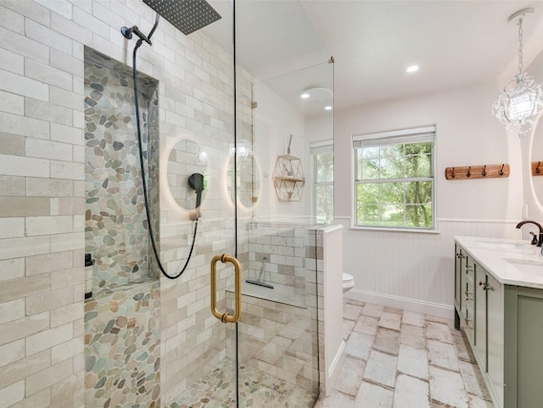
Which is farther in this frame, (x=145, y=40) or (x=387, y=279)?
(x=387, y=279)

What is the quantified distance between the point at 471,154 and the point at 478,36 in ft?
3.96

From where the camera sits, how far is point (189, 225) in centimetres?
167

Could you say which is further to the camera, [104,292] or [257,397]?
[257,397]

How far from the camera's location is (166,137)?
5.01 ft

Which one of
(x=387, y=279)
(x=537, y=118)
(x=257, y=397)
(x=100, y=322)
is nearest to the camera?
(x=100, y=322)

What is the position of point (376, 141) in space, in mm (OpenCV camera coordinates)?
(1371, -808, 3118)

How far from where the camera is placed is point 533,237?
6.46ft

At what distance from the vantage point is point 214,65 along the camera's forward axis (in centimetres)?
178

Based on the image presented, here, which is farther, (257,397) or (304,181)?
(304,181)

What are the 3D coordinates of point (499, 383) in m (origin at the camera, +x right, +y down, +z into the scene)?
(1.21, 0.95, 1.26)

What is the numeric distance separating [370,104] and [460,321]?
260 cm

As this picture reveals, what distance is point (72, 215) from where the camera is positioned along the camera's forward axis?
1.07 meters

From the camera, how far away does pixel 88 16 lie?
1120mm

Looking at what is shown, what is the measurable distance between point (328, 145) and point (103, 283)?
6.99ft

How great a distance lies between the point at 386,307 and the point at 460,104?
2484 mm

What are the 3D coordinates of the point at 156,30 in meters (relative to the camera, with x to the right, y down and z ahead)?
(-0.67, -1.01, 1.41)

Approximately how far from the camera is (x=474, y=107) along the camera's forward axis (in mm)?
2566

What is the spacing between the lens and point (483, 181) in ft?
8.36

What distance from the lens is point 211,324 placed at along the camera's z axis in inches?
67.8

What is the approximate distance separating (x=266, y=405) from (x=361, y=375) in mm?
770

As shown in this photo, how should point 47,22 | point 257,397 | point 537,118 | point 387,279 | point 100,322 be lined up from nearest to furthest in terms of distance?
point 47,22
point 100,322
point 257,397
point 537,118
point 387,279

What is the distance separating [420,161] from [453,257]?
3.84 feet
